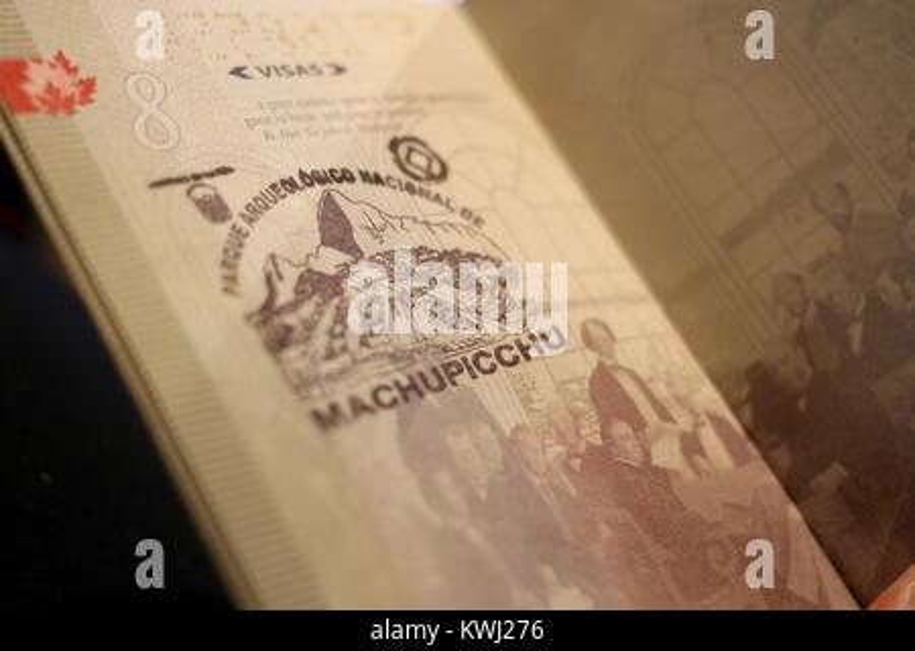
Q1. If I'm looking through this camera, how far away is the red maple leaf emblem located at (x=57, y=86) (centimetres)?
A1. About 19.5 cm from the camera.

Q2. Work out how far the circular emblem in stamp located at (x=417, y=159) is from the red maple leaf emblem located at (x=57, y=86). (in centimetres)
A2. approx 6.4 cm

Q3. Give the true size of the circular emblem in stamp located at (x=417, y=159) along its longest axis. (in centimetres)
A3. About 1.2 cm, I think.

